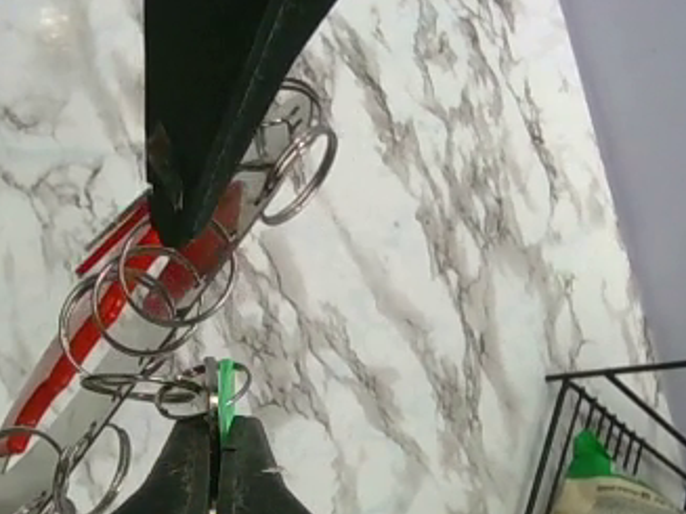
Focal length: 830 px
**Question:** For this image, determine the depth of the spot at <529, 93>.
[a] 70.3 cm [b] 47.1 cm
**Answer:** a

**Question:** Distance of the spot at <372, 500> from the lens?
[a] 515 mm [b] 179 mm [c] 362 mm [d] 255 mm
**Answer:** a

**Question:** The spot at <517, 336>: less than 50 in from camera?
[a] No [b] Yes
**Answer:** b

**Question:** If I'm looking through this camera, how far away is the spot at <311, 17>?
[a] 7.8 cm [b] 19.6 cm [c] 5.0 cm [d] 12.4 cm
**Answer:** d

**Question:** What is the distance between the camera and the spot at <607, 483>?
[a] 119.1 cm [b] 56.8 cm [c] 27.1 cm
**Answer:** b

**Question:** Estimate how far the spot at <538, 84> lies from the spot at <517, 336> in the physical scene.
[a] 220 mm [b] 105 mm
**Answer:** a

